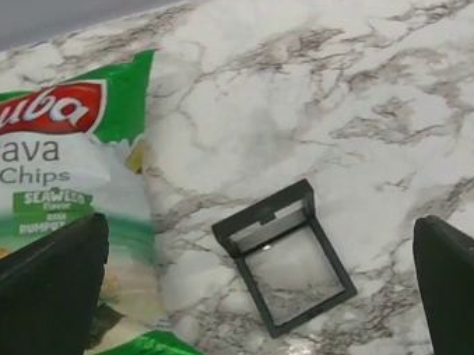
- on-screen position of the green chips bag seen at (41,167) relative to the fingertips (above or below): Above.
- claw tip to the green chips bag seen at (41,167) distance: 253 millimeters.
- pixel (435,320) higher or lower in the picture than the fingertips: Lower.
